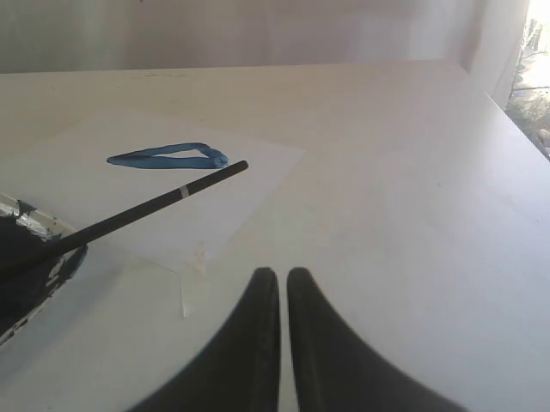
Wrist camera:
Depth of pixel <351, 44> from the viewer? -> 76.5 cm.
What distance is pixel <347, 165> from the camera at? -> 45.6 cm.
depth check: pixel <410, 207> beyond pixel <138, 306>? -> Yep.
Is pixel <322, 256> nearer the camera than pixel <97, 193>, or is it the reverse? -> Pixel <322, 256>.
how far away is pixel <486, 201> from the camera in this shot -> 39.7 cm.
